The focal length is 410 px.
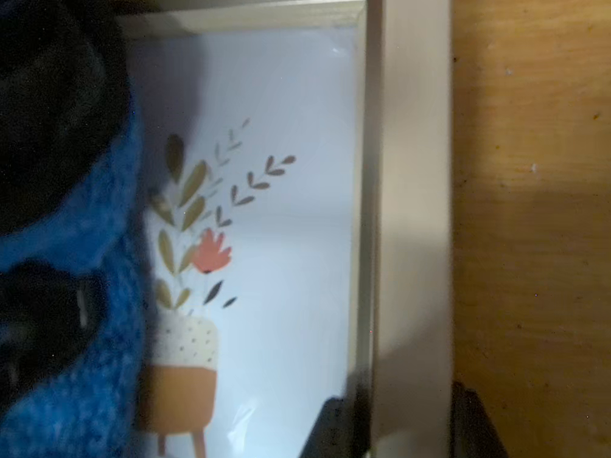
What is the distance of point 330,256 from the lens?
10.4 centimetres

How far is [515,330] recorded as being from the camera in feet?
0.32

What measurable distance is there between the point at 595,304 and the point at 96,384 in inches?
4.67

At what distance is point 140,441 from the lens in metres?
0.12

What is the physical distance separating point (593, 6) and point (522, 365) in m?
0.09

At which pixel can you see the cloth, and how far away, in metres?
(48, 424), 0.100 metres

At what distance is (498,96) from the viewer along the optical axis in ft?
0.33

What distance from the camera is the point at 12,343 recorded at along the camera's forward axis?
0.302 feet

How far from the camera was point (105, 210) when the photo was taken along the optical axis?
0.10 m

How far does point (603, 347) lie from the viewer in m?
0.09

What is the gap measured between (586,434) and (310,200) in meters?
0.09

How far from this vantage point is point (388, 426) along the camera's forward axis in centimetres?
8.7

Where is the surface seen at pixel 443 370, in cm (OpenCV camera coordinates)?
(2.9, 2.7, 8.4)

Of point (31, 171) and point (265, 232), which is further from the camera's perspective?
point (265, 232)

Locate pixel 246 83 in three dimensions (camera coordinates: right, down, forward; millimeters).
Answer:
(-16, -38, 115)

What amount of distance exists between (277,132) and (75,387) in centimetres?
7.0

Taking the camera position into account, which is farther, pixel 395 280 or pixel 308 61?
pixel 308 61
